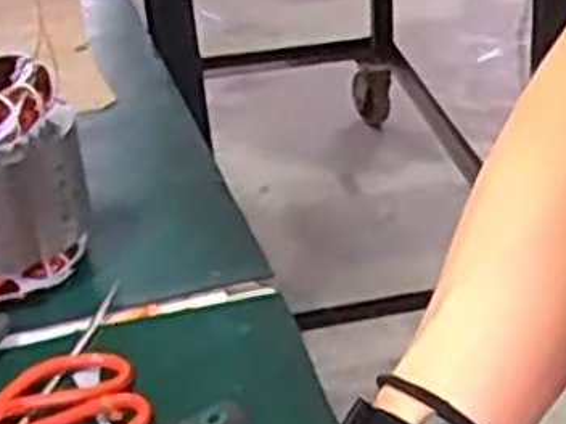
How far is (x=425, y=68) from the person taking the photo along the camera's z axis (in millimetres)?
2708

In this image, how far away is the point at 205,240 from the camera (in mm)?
885

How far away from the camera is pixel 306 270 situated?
2.224 metres

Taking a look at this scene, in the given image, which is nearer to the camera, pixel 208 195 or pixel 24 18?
pixel 208 195

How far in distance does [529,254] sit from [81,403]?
16.21 inches

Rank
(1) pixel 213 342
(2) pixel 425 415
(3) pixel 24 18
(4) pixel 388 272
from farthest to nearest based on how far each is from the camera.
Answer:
(4) pixel 388 272
(3) pixel 24 18
(1) pixel 213 342
(2) pixel 425 415

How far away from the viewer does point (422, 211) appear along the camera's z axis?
2310 mm

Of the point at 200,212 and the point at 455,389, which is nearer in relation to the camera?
the point at 455,389

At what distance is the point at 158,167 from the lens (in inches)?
40.80

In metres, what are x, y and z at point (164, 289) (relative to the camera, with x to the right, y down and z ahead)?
(-0.089, 0.059, 0.823)

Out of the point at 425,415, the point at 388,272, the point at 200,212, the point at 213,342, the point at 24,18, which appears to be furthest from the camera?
the point at 388,272

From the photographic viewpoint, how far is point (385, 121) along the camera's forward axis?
2.446 metres

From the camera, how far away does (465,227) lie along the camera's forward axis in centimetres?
39.2

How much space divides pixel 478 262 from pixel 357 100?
2.094 m

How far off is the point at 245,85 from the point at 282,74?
3.86 inches

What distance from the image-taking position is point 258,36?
2.509 metres

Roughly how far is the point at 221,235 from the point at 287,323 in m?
0.129

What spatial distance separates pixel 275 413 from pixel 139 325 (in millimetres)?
124

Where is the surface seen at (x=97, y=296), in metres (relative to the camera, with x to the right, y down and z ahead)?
(-0.140, 0.064, 0.830)

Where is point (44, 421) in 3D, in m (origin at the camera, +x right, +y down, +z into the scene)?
(-0.150, 0.133, 0.695)

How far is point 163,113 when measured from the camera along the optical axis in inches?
44.00

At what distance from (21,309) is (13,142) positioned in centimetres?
12.5

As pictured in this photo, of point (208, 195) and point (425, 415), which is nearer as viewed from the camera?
point (425, 415)
